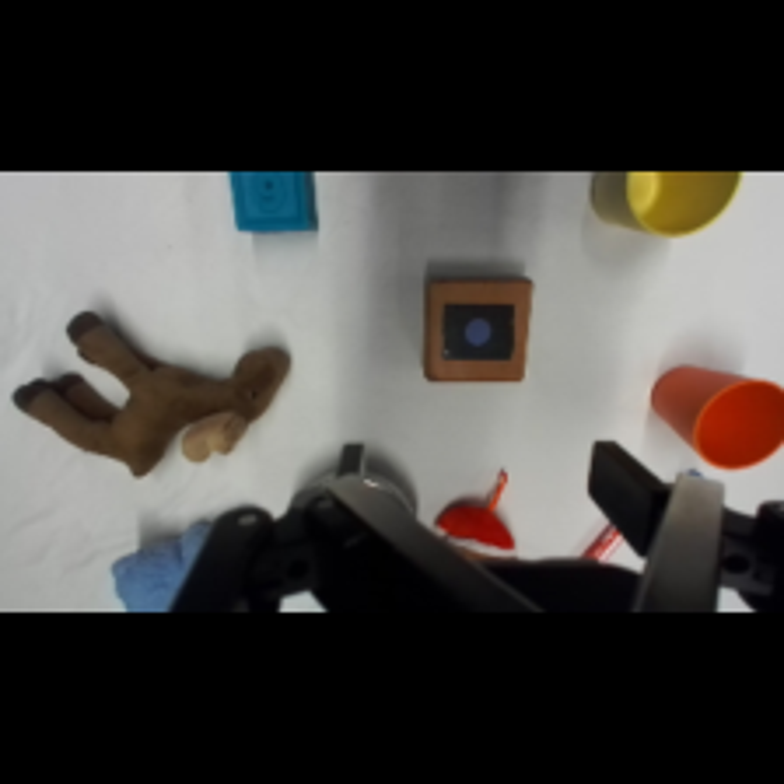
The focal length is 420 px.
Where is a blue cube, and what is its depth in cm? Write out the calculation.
Location: (274, 201)
Opposite edges: (232, 203), (313, 203)
Apparent span = 313 - 232 = 81 px
Actual span ~ 6.0 cm
Depth = focal length * actual span / apparent span = 420 * 6.0 / 81 = 31.1 cm
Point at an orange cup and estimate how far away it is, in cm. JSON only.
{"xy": [722, 418], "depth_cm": 39.8}
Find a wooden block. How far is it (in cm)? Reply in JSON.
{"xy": [477, 327], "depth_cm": 36.1}
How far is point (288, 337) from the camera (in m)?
0.40
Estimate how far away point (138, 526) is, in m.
0.46
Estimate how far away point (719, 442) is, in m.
0.38
